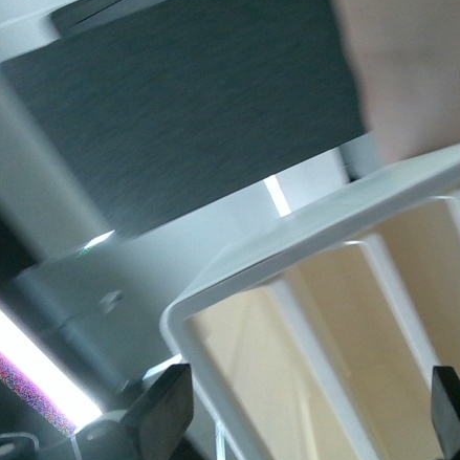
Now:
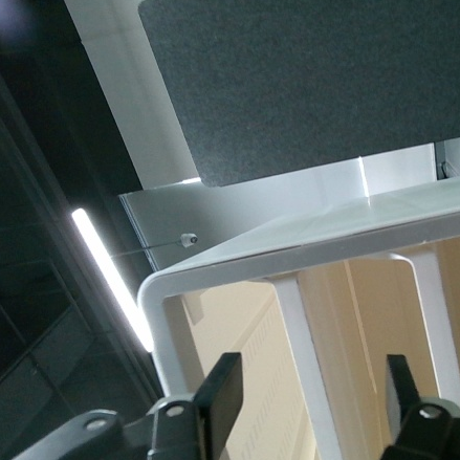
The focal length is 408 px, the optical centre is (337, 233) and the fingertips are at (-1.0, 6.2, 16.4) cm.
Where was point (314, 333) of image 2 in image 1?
[309, 319]
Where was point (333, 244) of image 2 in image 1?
[303, 245]
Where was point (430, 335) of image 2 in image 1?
[396, 303]
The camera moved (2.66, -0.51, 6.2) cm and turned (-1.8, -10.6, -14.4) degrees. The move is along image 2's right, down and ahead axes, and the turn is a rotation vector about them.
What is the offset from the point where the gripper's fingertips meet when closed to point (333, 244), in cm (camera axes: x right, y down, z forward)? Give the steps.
In image 1: (303, 245)
Lens distortion: small
Without the rotation = (303, 245) rotated by (1.8, 10.6, 14.4) degrees = (378, 233)
Parallax in x = 378 - 333 = 45 px
Pixels from centre = 378 - 337 = 41 px
Depth = (focal length · move right - pixels from centre · move ahead) / parallax = (408 · 2.66 - 41 · 6.2) / 45 = (1085.28 - 254.2) / 45 = 831.08 / 45 = 18.5 cm
Right of the camera = (x - centre x) · depth / focal length = (333 - 337) · 18.5 / 408 = -0.2 cm
Down from the camera = (y - centre y) · depth / focal length = (244 - 233) · 18.5 / 408 = 0.5 cm
Offset = (right, down, depth) - fingertips = (-0.2, 0.5, 18.5) - (-1.0, 6.2, 16.4) = (0.8, -5.7, 2.1) cm
Between the fingers? no
